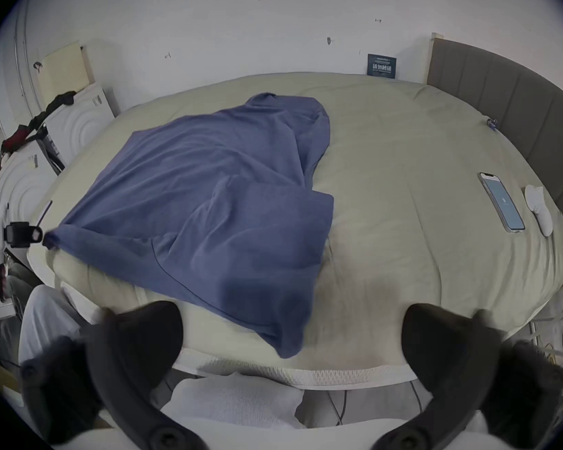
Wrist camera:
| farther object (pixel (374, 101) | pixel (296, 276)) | Pixel (374, 101) |
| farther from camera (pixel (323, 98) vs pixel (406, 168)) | Pixel (323, 98) |
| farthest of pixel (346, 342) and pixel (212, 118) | Pixel (212, 118) |
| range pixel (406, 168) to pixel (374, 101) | 0.32 m |
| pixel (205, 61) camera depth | 0.82 m |
